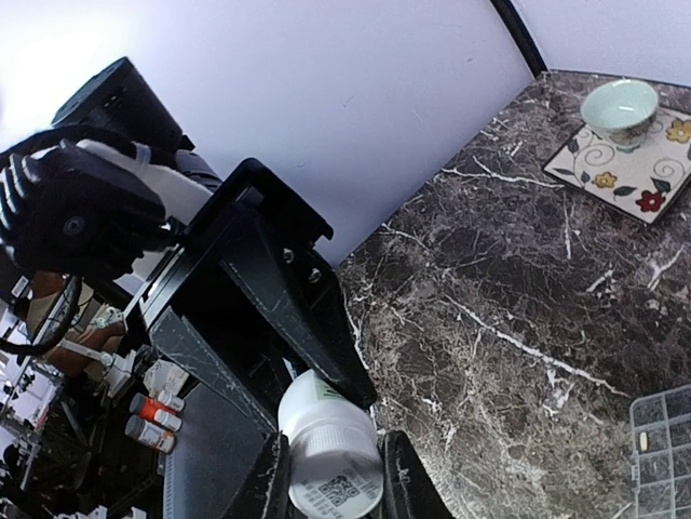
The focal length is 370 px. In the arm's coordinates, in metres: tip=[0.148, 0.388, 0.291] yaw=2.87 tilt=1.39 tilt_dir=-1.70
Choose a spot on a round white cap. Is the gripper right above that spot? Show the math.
Round white cap: pixel (337, 475)
Spot straight below the gripper: (337, 448)
Gap right in the image ≈ 0.005 m
Gap up in the image ≈ -0.011 m
Image right, in the arm's axes = (cos(yaw), sin(yaw)) = (cos(2.87), sin(2.87)) = (-0.963, 0.268)
Image up, in the arm's axes = (-sin(yaw), cos(yaw)) = (-0.268, -0.963)
Move = gap right × image right + gap up × image up = 0.005 × (-0.963, 0.268) + (-0.011) × (-0.268, -0.963) = (-0.002, 0.012) m
New position = tip + move = (0.148, 0.388) + (-0.002, 0.012) = (0.146, 0.400) m
Distance to move = √((-0.002)² + 0.012²) = 0.012 m
Lined up (within 0.02 m)? 0.012 < 0.02, so yes
